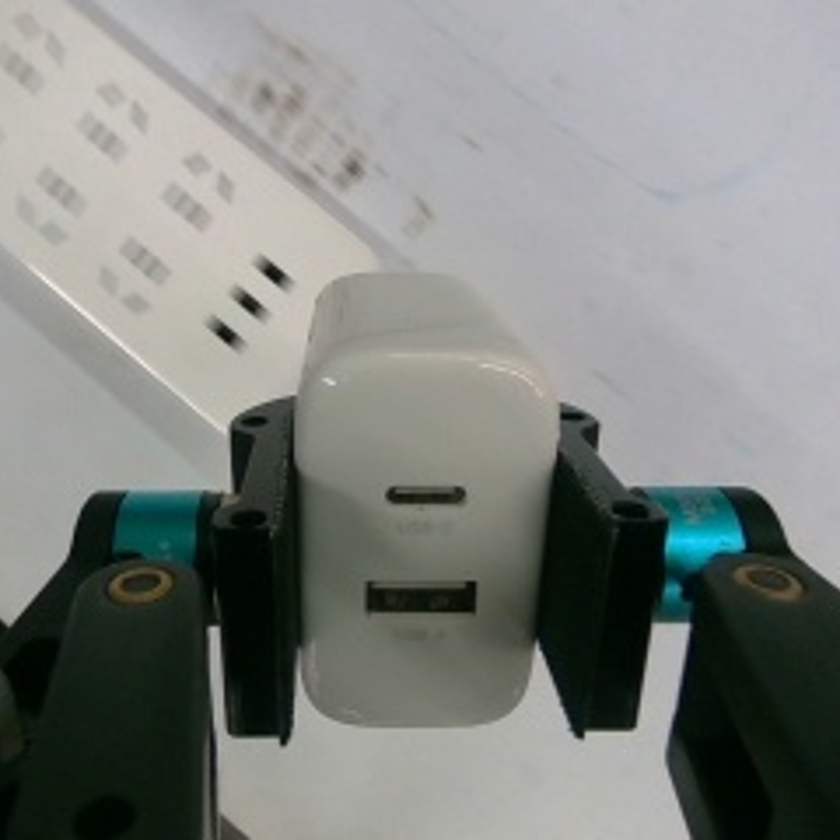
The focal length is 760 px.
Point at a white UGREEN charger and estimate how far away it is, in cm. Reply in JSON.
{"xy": [425, 411], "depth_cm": 9.0}
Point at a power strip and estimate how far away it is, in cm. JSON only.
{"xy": [155, 222], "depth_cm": 27.6}
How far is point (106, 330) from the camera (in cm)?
28.1
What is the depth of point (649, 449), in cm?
28.5
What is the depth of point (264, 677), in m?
0.086
